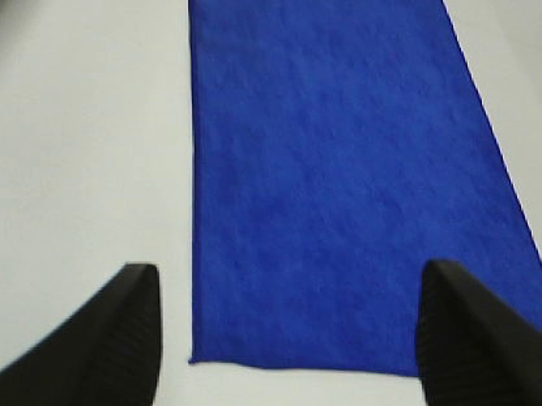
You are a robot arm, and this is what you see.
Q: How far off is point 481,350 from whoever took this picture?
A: ~9.2 cm
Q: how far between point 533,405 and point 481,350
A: ~1.6 cm
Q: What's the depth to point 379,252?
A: ~50.5 cm
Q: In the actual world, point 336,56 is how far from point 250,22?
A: ~9.0 cm
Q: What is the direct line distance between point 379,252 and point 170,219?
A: ~16.8 cm
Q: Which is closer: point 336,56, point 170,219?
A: point 170,219
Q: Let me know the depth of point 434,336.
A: ~11.3 cm
